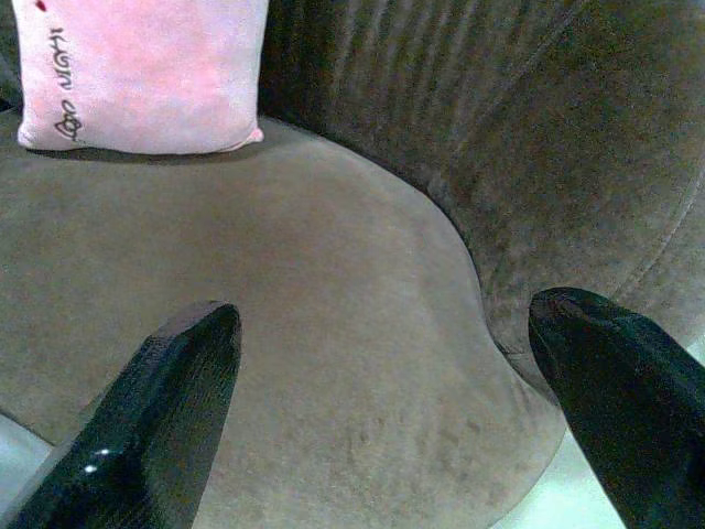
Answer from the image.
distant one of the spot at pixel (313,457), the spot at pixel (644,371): spot at pixel (313,457)
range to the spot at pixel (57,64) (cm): 45.2
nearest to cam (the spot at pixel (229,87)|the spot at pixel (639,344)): spot at pixel (639,344)
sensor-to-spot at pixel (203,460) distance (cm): 7.9
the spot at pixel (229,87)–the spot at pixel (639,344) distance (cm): 52.6
